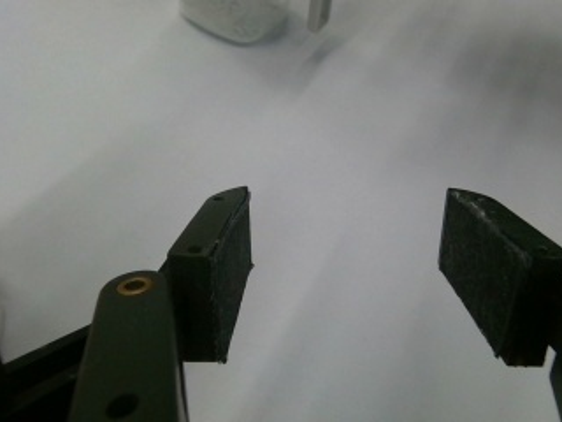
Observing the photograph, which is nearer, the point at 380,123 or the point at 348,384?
the point at 348,384

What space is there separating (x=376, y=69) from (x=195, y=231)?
24.8 cm

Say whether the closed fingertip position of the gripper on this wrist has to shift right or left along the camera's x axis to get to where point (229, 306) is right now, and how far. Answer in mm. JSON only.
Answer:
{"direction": "left", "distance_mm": 30}

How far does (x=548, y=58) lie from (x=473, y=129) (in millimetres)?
136

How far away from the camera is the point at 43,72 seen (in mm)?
245

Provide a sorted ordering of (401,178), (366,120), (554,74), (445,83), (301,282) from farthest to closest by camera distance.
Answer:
(554,74) → (445,83) → (366,120) → (401,178) → (301,282)

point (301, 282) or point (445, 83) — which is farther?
point (445, 83)

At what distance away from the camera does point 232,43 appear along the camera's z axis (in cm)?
28.0

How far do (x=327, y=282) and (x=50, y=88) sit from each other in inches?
7.98

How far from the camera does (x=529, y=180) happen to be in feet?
0.806

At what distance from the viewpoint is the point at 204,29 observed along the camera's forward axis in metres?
0.284

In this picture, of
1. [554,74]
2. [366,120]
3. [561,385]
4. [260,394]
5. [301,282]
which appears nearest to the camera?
[561,385]

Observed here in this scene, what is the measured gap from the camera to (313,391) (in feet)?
0.555

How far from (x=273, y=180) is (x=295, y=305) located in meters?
0.075

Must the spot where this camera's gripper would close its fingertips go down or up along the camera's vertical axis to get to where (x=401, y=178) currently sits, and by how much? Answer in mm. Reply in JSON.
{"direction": "up", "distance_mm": 27}

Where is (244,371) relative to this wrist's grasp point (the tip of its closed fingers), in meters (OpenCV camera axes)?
(-0.034, 0.065, 0.059)

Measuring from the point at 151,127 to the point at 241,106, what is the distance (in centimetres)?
5.7

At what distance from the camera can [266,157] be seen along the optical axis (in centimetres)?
23.2

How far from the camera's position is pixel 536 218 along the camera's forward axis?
230 mm

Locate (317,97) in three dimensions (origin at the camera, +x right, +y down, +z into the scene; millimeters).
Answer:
(25, -78, 262)

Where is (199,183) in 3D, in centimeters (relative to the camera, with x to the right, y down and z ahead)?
(-4.5, -1.5, 21.7)

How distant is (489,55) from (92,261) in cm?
33.2

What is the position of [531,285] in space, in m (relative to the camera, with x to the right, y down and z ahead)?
(0.047, 0.014, 0.069)

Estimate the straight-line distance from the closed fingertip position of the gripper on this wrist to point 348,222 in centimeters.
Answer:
10.5

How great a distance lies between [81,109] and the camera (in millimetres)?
234

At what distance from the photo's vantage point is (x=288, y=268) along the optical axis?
0.197 metres

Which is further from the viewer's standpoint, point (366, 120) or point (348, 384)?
point (366, 120)
